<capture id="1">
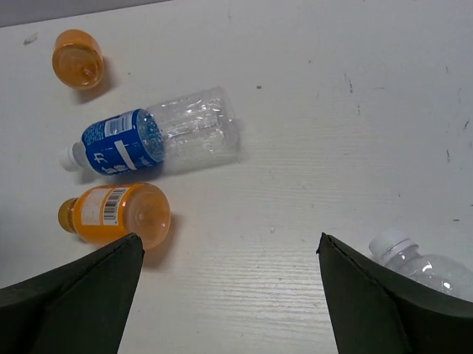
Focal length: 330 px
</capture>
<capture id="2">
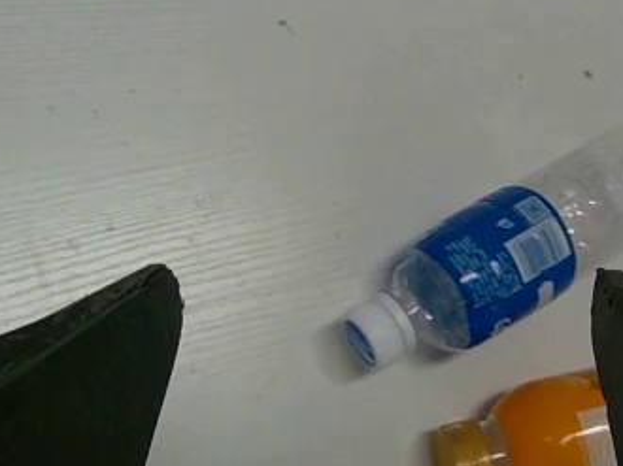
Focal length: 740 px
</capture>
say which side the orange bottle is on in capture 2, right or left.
Right.
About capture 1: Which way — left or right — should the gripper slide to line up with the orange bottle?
Left.
